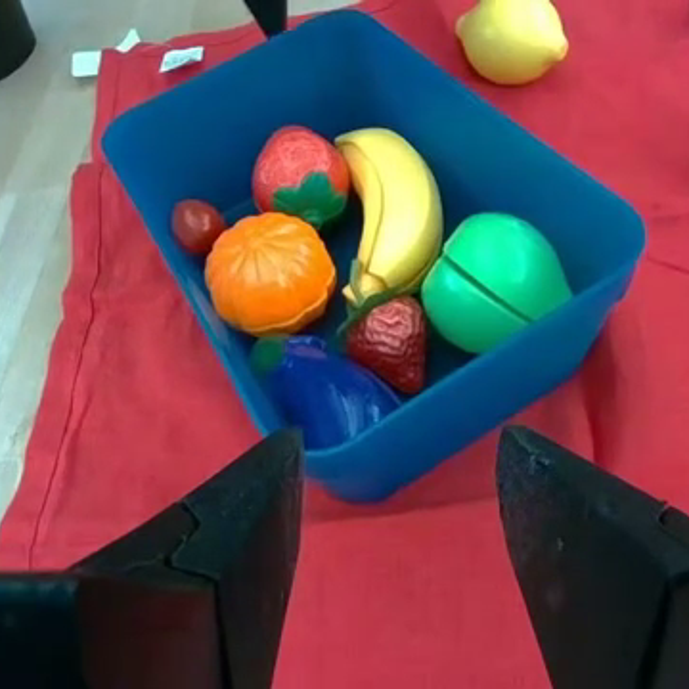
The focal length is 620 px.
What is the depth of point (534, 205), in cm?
22.0
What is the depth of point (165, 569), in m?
0.06
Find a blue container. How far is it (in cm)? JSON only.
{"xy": [332, 77], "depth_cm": 28.8}
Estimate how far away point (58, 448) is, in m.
0.25
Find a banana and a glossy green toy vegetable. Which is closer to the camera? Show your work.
Banana: pixel (391, 175), depth ≈ 25.7 cm
Glossy green toy vegetable: pixel (498, 284), depth ≈ 20.3 cm
Depths: 20.3 < 25.7
Answer: glossy green toy vegetable
